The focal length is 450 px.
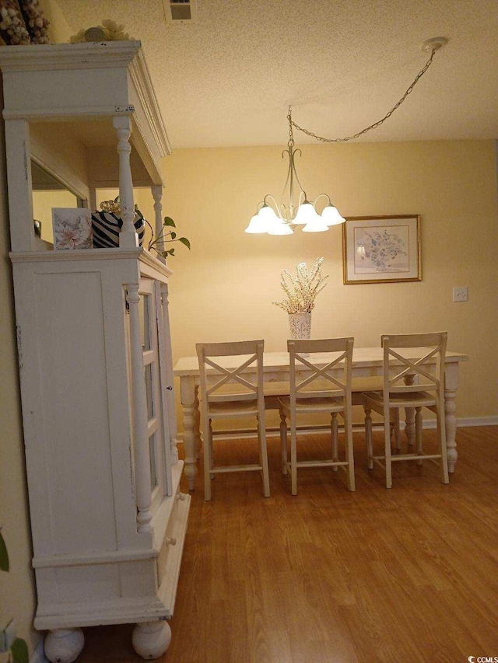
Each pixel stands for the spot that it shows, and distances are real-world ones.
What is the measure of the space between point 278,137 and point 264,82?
905 mm

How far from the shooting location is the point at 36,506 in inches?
53.1

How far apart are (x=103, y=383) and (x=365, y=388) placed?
2.20m

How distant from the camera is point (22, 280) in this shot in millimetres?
1326

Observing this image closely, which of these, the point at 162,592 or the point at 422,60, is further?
the point at 422,60

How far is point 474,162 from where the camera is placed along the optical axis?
12.6ft

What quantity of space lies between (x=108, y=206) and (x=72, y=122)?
349mm

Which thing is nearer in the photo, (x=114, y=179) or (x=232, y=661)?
(x=232, y=661)

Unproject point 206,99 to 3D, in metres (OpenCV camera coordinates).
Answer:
(-0.27, -1.48, 2.87)

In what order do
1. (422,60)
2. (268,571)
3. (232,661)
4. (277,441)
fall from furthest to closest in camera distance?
(277,441) → (422,60) → (268,571) → (232,661)

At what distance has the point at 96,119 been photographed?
137 cm

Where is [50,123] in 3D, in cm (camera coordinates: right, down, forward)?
(-70, -73, 159)

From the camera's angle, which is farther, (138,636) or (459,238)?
(459,238)

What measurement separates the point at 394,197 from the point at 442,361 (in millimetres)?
1772

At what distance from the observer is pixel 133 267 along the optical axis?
4.40 feet

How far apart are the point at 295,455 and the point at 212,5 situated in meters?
2.27

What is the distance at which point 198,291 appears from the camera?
3785 mm

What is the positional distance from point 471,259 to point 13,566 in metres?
3.89

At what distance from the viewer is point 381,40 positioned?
91.3 inches

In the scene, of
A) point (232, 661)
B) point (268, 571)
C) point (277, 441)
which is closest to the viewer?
point (232, 661)

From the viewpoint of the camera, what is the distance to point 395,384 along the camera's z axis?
3227 millimetres

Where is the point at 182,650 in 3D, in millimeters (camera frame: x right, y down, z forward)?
(-210, 1006, 1424)

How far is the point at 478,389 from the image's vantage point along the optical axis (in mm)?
3924
